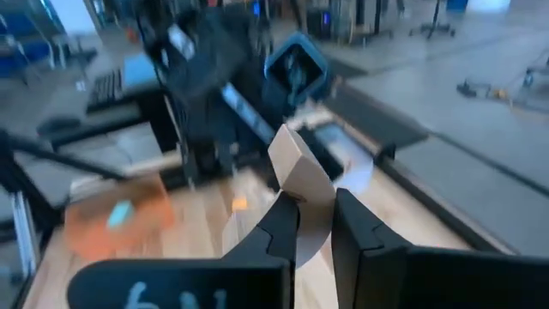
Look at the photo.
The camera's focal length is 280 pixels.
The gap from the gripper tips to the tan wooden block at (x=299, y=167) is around 19 mm.
